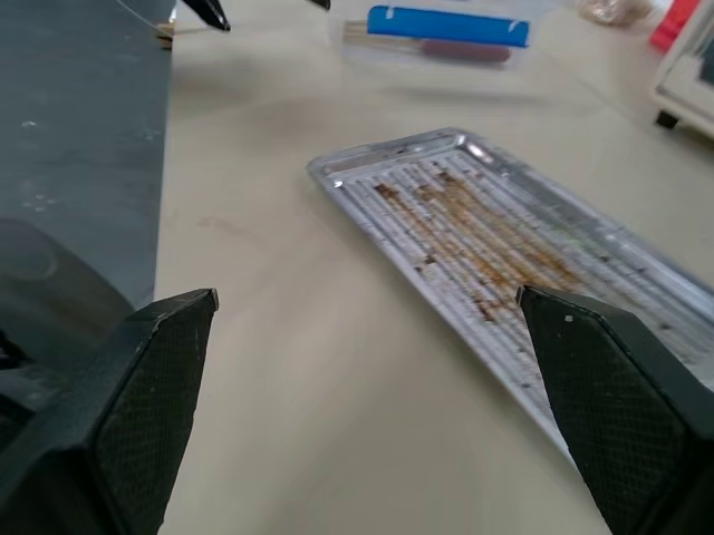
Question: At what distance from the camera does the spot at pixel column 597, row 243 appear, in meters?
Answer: I'd estimate 0.250 meters.

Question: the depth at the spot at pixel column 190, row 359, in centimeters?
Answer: Its depth is about 8.4 centimeters.

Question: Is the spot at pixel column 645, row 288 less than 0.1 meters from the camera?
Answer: No.

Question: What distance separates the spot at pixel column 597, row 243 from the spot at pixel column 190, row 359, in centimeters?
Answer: That's roughly 24.2 centimeters.

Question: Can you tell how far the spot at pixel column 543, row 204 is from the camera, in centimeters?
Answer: The spot at pixel column 543, row 204 sits about 26.9 centimeters away.

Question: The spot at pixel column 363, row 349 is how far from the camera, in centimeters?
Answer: Roughly 19.4 centimeters.

